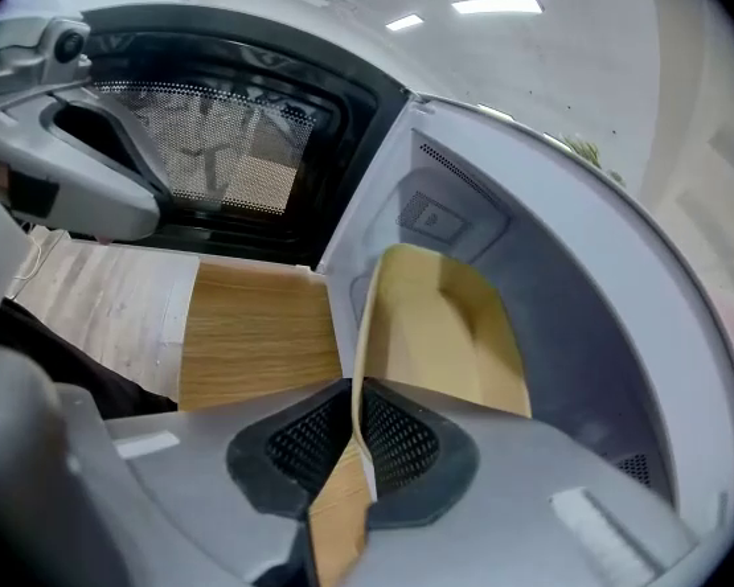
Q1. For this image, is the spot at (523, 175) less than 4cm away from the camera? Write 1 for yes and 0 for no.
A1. 0

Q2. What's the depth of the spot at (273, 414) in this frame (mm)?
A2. approximately 65mm

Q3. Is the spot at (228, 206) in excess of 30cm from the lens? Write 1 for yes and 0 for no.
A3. 0

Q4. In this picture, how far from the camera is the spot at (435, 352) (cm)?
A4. approximately 15.6cm

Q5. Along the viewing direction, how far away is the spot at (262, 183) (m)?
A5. approximately 0.172m

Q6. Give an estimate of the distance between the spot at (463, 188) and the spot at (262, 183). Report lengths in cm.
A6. approximately 22.8cm

